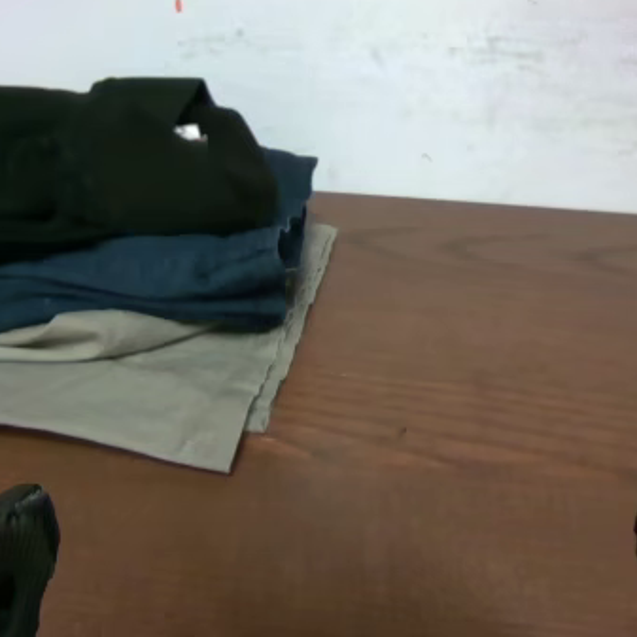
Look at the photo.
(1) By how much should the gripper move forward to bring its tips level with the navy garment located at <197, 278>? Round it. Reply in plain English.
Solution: The axial distance from the jaws to the navy garment located at <197, 278> is 0.25 meters.
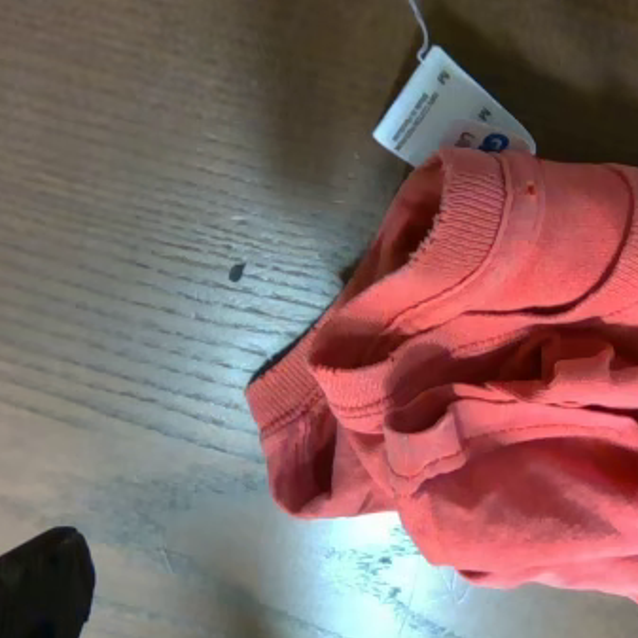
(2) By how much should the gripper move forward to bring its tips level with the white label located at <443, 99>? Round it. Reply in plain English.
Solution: The axial distance from the jaws to the white label located at <443, 99> is 0.11 meters.
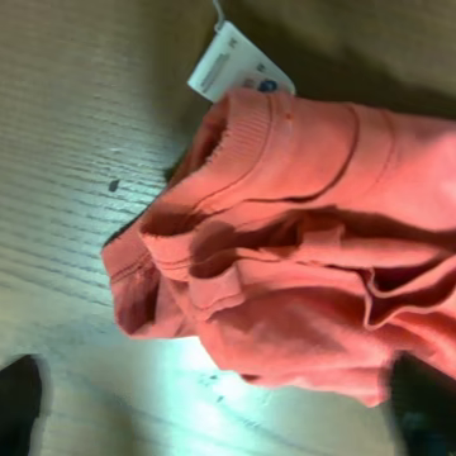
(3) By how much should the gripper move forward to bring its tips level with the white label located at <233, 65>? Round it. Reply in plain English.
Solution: The axial distance from the jaws to the white label located at <233, 65> is 0.11 meters.
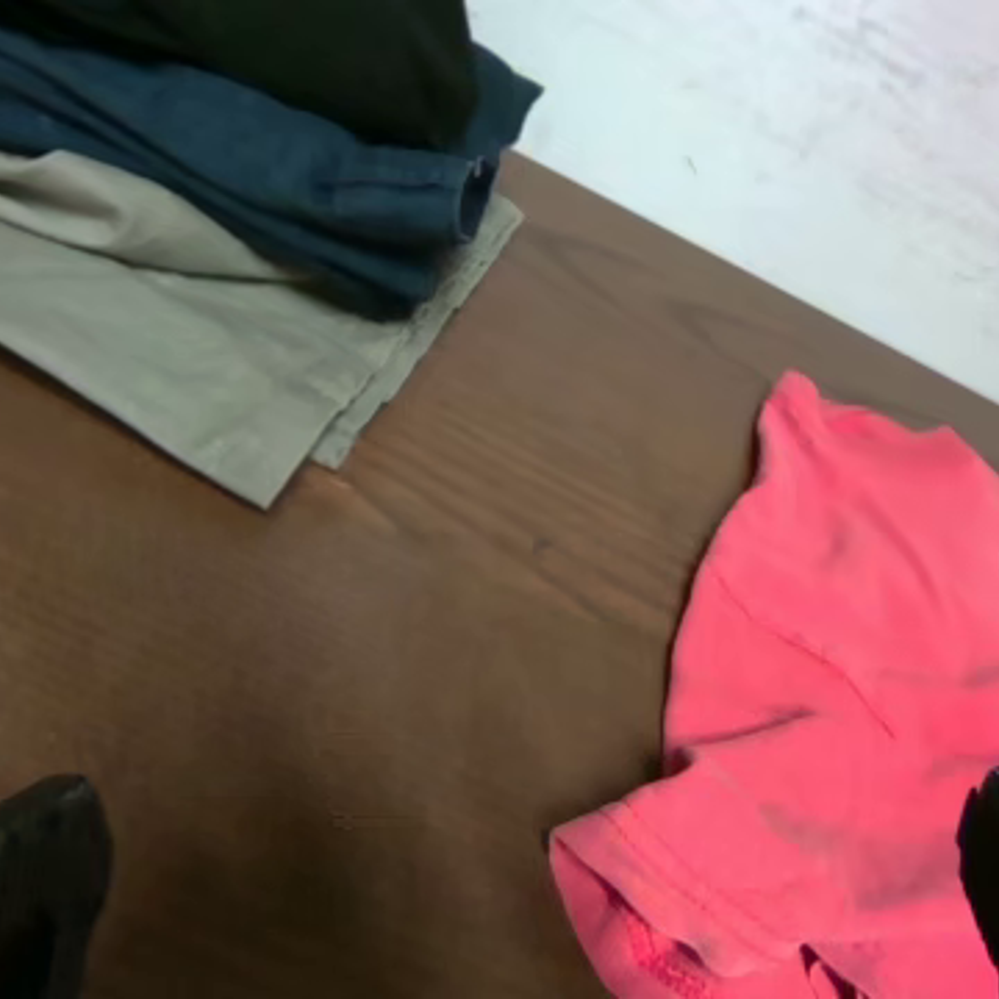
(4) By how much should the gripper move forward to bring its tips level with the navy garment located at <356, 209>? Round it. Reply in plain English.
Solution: The axial distance from the jaws to the navy garment located at <356, 209> is 0.24 meters.
